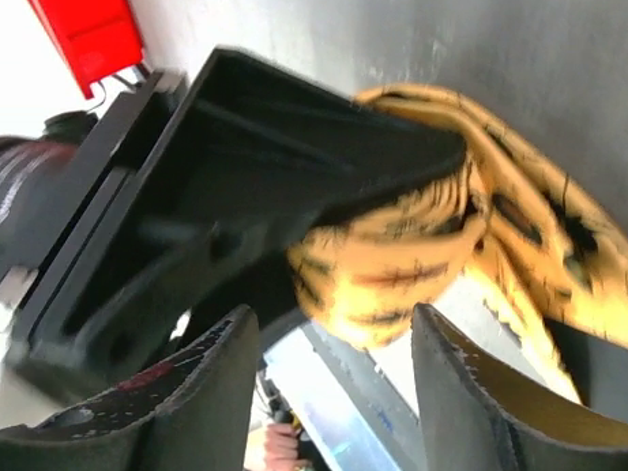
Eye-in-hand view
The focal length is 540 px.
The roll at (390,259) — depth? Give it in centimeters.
15.0
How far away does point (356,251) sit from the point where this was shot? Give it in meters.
0.148
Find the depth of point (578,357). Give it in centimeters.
16.4
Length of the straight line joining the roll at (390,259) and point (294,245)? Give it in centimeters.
2.9
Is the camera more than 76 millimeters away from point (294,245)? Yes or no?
Yes
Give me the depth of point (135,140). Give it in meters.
0.153
